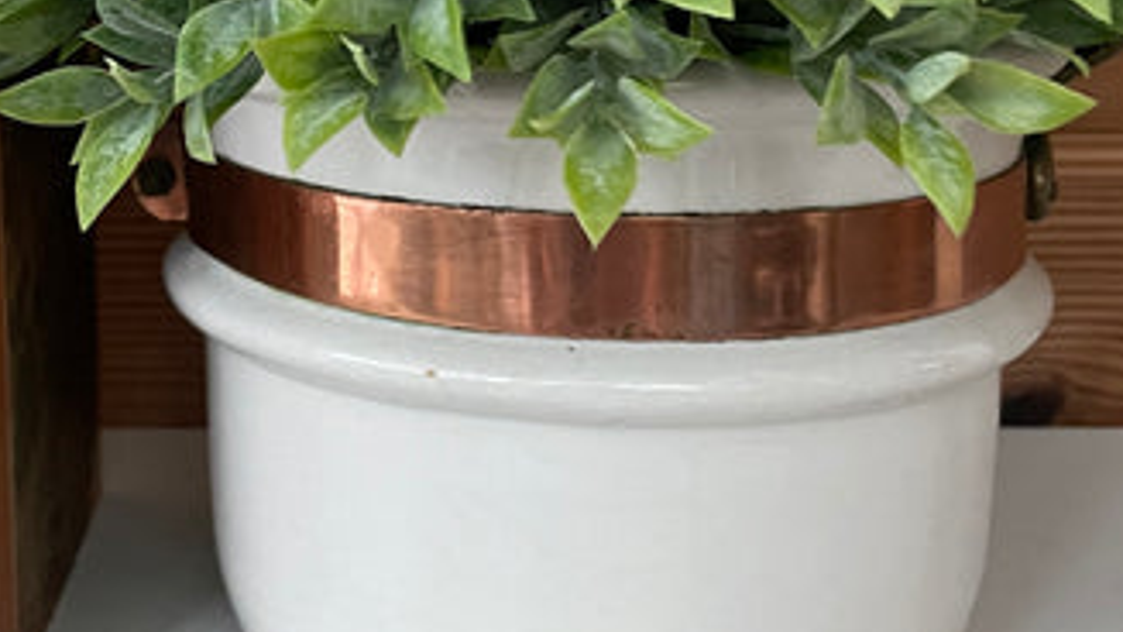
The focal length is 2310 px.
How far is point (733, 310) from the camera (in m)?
0.343
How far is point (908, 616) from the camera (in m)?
0.368
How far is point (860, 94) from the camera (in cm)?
31.4
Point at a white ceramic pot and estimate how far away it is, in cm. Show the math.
Position in the image: (606, 492)
Edges: (214, 458), (983, 527)
Size in the image = sqrt((983 - 214)^2 + (527 - 458)^2) = 772 px
Real size ≈ 12.0 cm
Distance = focal length * real size / size in the image = 2310 * 12.0 / 772 = 35.9 cm
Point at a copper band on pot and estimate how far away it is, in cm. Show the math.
Position in the image: (619, 266)
Edges: (194, 238), (1011, 273)
Size in the image = sqrt((1011 - 194)^2 + (273 - 238)^2) = 818 px
Real size ≈ 12.3 cm
Distance = focal length * real size / size in the image = 2310 * 12.3 / 818 = 34.7 cm
